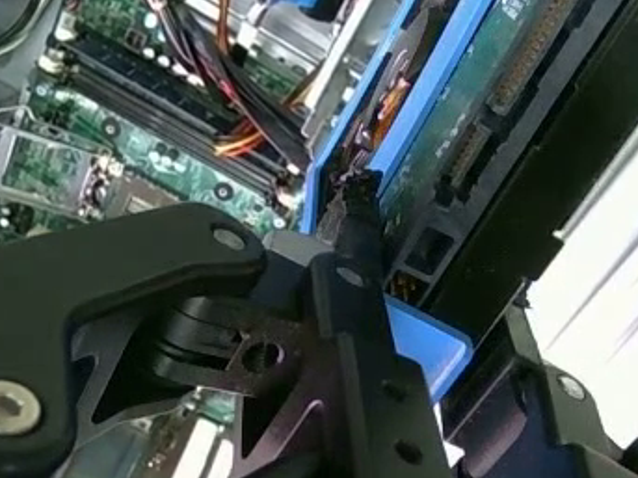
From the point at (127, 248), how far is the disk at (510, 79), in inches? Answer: 2.5
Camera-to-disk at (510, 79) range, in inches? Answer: 4.6
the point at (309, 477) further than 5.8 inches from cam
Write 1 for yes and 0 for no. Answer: 0
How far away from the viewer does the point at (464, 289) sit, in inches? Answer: 5.2
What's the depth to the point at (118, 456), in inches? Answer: 18.3
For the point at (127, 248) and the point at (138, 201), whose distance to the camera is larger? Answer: point at (138, 201)
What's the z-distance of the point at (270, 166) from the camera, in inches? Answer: 17.0
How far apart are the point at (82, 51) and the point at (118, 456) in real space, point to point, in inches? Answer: 9.6
